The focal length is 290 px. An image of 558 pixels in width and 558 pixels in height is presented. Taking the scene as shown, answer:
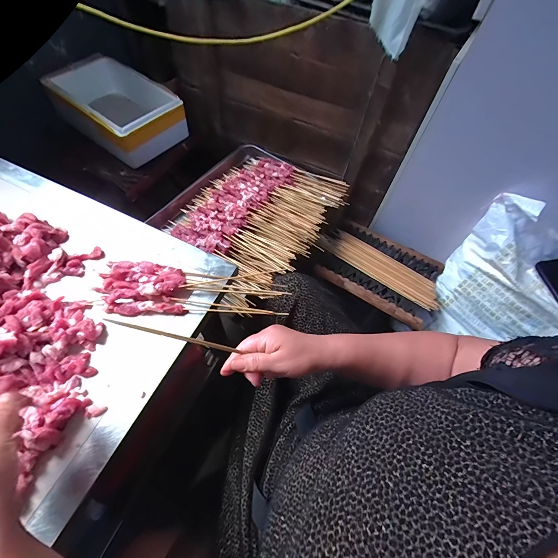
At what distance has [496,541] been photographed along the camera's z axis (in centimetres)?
17.7

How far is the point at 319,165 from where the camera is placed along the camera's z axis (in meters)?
0.950

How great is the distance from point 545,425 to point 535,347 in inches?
3.64

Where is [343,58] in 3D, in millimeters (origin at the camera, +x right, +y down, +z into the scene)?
(151, -514, 670)

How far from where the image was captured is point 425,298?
771 mm

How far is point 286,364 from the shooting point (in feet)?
1.128

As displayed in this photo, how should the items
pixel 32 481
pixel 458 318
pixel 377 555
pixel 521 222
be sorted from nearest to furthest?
pixel 377 555
pixel 32 481
pixel 521 222
pixel 458 318

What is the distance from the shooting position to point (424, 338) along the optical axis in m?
0.390

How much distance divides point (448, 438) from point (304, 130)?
2.798 ft

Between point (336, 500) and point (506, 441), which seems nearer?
point (506, 441)

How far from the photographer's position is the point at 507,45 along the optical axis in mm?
234

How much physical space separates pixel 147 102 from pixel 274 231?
635 mm

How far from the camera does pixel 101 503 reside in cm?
70.0

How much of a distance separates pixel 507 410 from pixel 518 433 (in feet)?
0.078

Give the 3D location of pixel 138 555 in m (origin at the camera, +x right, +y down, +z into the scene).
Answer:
(-0.206, 0.405, 0.421)

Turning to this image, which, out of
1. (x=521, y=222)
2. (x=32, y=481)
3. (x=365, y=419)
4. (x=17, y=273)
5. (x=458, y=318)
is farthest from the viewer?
(x=458, y=318)

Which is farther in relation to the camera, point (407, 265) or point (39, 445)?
point (407, 265)

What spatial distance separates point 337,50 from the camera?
2.201ft

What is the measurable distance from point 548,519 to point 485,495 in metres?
0.032

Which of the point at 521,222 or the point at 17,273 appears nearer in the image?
the point at 17,273

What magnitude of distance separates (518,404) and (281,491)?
0.270 meters

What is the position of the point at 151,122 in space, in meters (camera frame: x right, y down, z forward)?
(-0.361, -0.445, 0.816)

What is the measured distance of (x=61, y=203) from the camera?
1.662 ft
